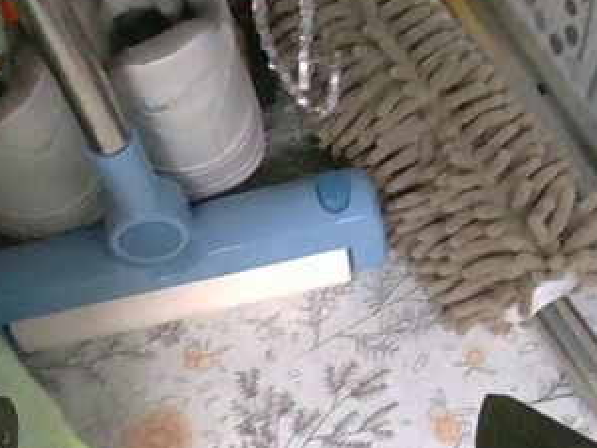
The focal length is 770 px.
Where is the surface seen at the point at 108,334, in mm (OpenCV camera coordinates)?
(-107, 62, 425)

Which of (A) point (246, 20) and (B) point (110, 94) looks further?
(A) point (246, 20)

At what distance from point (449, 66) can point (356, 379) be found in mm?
172

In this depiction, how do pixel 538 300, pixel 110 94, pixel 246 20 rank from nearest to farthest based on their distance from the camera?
pixel 110 94 → pixel 538 300 → pixel 246 20

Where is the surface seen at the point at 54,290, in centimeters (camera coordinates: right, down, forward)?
(-12.7, 3.4, 39.3)

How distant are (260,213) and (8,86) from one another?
13.3cm

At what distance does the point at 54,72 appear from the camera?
29.1cm

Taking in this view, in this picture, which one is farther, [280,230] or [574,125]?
[574,125]

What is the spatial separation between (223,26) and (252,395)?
194 mm

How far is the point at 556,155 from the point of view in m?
0.410

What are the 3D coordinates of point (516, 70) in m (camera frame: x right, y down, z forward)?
(0.141, -0.098, 0.525)

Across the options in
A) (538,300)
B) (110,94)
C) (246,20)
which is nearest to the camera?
(110,94)

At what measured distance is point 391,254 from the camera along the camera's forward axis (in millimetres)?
449

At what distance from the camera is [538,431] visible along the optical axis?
11.9 cm

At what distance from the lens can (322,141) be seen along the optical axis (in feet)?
1.481

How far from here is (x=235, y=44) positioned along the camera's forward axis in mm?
376

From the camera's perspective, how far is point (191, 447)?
0.413 meters

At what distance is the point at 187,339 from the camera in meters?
0.438

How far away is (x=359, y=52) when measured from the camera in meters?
0.415

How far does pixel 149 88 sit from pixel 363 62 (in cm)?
13.6

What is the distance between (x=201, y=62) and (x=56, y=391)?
213 mm

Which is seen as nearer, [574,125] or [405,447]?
[405,447]

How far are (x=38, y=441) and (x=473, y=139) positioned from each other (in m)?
0.266
